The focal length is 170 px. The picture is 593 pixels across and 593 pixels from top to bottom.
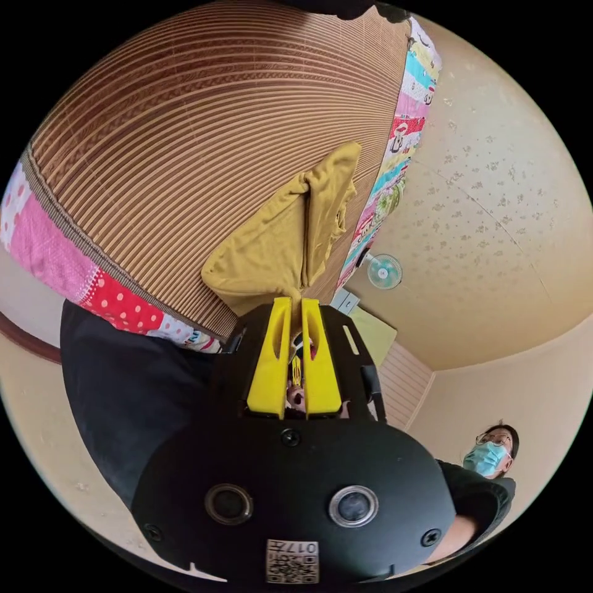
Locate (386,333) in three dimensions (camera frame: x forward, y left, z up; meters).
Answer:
(2.633, -1.441, -0.497)

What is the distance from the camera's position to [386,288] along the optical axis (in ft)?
5.59

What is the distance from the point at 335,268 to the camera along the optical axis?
3.625ft

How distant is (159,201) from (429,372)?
4.12 m

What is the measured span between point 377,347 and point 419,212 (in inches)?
80.87

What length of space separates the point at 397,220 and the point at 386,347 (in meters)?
1.97

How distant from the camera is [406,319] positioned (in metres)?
2.32

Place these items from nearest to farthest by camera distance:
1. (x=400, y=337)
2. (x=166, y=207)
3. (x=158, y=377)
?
(x=166, y=207), (x=158, y=377), (x=400, y=337)

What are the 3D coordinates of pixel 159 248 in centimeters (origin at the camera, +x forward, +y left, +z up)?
(16.1, 16.6, 6.6)

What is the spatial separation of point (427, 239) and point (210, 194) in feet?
5.85

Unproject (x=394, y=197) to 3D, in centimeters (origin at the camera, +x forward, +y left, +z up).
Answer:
(104.1, -71.1, 78.5)

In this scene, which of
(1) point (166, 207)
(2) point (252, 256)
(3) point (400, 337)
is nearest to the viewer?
(1) point (166, 207)

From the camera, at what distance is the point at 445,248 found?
1211 millimetres

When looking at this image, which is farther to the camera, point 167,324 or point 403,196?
point 403,196

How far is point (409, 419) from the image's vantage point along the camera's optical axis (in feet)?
8.20

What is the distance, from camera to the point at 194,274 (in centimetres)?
22.9

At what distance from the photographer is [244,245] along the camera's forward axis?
0.902 feet

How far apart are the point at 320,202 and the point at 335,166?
86 mm

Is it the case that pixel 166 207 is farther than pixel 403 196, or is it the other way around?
pixel 403 196

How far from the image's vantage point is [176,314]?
235 millimetres

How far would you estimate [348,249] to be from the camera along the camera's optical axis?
3.511 feet

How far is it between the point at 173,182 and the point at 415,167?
1.57m

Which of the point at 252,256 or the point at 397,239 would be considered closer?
the point at 252,256
